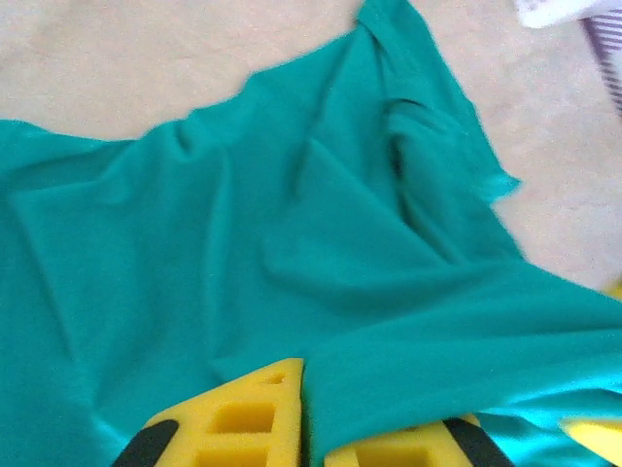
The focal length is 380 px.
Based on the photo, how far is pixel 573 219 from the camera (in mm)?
411

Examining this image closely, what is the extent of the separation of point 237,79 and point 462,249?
20.6 cm

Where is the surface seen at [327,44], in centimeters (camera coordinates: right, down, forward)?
(1.7, -15.4, 30.7)

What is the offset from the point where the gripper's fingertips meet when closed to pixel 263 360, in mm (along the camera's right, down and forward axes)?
(-24, 35, 120)

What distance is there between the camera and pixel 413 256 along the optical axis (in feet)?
0.837

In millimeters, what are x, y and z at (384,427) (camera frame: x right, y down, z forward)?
(13, 31, 60)

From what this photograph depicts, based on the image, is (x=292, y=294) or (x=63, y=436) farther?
(x=292, y=294)

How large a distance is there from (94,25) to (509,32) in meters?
0.424

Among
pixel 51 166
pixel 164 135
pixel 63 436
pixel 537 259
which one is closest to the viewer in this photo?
pixel 63 436

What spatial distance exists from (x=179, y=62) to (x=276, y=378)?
23.5cm

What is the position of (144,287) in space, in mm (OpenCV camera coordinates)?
(-88, 29, 209)

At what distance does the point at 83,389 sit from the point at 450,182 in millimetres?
276

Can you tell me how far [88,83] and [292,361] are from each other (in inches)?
8.62

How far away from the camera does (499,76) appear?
15.87 inches

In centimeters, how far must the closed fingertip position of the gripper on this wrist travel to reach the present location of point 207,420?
3.4

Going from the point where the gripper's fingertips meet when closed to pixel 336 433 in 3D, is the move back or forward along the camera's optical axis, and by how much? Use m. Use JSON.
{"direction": "back", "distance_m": 0.033}

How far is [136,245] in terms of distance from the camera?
0.213m

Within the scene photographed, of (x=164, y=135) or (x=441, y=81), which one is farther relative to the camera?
(x=441, y=81)

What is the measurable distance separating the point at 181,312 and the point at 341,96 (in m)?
0.198

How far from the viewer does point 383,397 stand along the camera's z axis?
0.070 metres

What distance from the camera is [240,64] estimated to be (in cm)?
26.9

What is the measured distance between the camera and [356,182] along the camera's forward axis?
26.8 cm

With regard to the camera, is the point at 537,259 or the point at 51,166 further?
the point at 537,259

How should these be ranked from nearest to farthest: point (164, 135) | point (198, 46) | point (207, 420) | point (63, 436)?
point (207, 420)
point (63, 436)
point (164, 135)
point (198, 46)

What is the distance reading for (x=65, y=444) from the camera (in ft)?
0.584

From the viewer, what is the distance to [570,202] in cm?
41.4

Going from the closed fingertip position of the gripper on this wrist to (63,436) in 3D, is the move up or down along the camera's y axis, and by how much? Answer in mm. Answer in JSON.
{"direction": "down", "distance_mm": 60}
